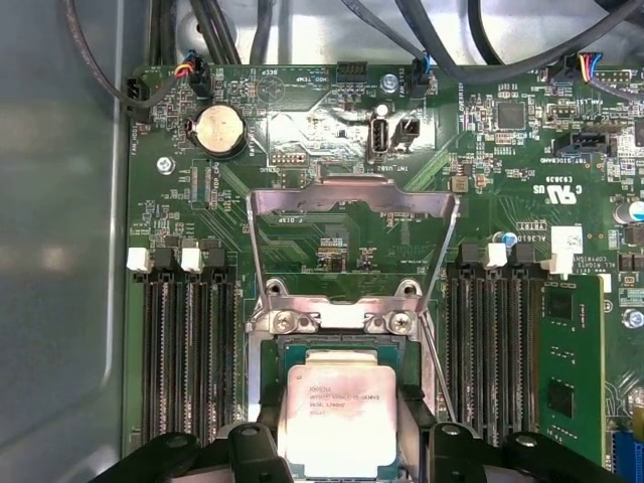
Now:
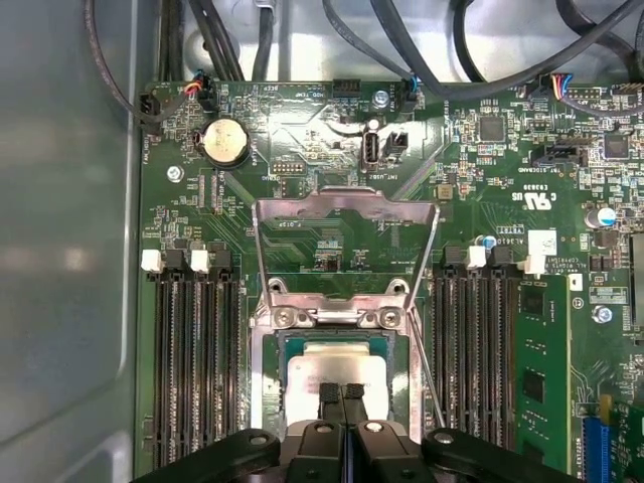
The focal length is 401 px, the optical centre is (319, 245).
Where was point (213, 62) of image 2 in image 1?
[208, 46]
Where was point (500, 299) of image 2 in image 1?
[520, 301]
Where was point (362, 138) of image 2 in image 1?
[369, 125]
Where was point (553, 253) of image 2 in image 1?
[579, 251]
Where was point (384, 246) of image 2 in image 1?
[394, 243]
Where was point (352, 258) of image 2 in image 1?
[359, 256]
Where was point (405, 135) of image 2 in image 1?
[416, 122]
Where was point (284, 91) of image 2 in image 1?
[284, 75]
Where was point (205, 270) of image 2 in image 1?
[197, 269]
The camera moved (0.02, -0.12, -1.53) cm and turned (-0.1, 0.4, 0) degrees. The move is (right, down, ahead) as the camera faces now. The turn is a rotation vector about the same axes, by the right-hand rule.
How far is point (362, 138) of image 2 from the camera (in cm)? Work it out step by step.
Same point in image 1: (369, 125)
Lens distortion: small
Corrected for the turn = (369, 125) rotated by (0.1, -0.4, 0) degrees = (366, 124)
Shift in y = 124 - 138 = -14 px
Pixels from centre = 124 - 245 = -121 px
Depth = (focal length · move down - pixels from centre · move ahead) / shift = (401 · (-0.12) - (-121) · (-1.53)) / (-14) = (-48.12 - 185.13) / (-14) = -233.25 / (-14) = 16.7 cm
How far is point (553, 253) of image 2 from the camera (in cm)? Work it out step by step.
Same point in image 1: (579, 251)
Lens distortion: small
Corrected for the turn = (579, 251) rotated by (0.1, -0.4, 0) degrees = (575, 250)
Shift in x = 575 - 553 = 22 px
Pixels from centre = 575 - 319 = 256 px
Depth = (focal length · move right - pixels from centre · move ahead) / shift = (401 · 0.02 - 256 · (-1.53)) / 22 = (8.02 - (-391.68)) / 22 = 399.7 / 22 = 18.2 cm
